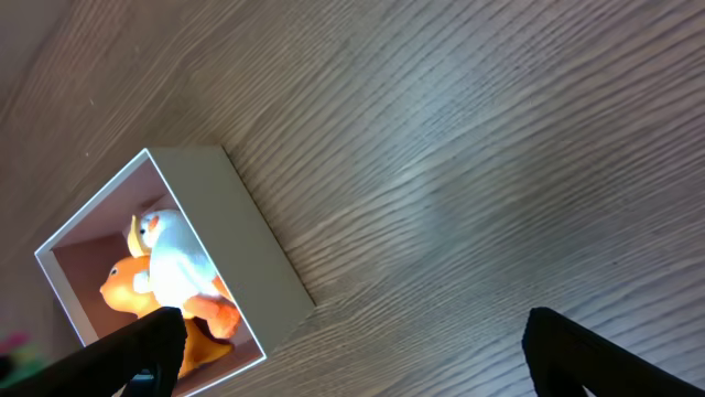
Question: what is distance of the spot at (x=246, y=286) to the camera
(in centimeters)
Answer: 29.0 cm.

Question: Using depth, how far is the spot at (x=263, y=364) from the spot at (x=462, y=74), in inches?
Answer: 13.8 in.

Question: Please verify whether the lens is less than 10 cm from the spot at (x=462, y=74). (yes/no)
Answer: No.

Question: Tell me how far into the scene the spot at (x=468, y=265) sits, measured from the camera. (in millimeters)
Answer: 299 mm.

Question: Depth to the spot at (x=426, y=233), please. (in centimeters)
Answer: 30.7 cm.

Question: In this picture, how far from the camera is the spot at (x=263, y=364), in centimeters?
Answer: 38.8 cm.

